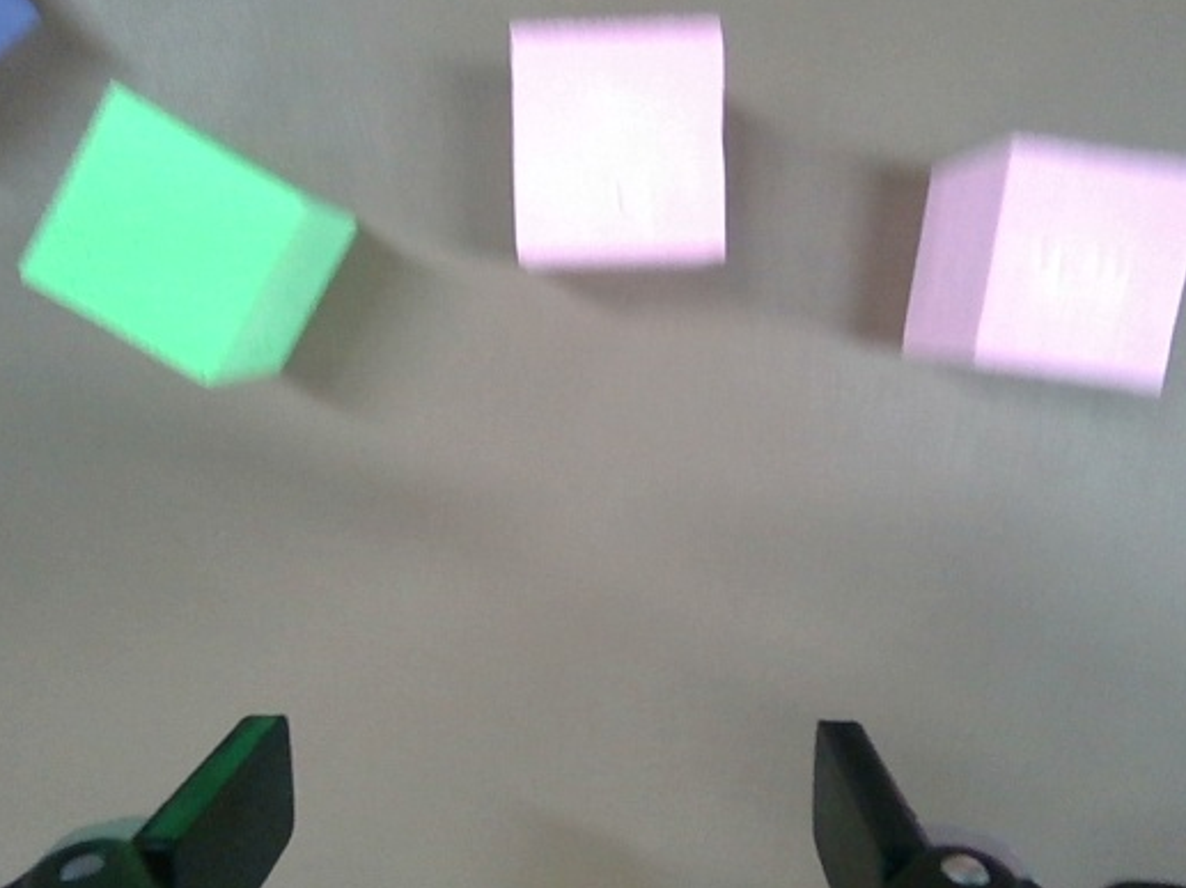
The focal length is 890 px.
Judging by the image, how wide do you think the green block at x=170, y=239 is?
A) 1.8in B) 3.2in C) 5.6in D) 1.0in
B) 3.2in
